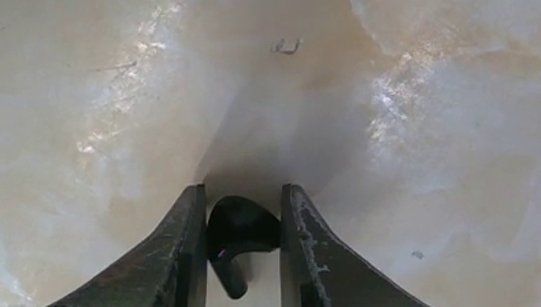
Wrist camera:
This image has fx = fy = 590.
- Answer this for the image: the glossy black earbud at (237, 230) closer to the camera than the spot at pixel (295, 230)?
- No.
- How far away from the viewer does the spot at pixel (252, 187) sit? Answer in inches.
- Around 6.0 inches.
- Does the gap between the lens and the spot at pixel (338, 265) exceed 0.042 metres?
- Yes.
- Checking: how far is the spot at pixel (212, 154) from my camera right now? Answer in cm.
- Around 14.8 centimetres.
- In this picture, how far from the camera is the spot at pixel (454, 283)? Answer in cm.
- Around 16.2 centimetres.
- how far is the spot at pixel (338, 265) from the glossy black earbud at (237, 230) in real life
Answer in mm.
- Around 59 millimetres.
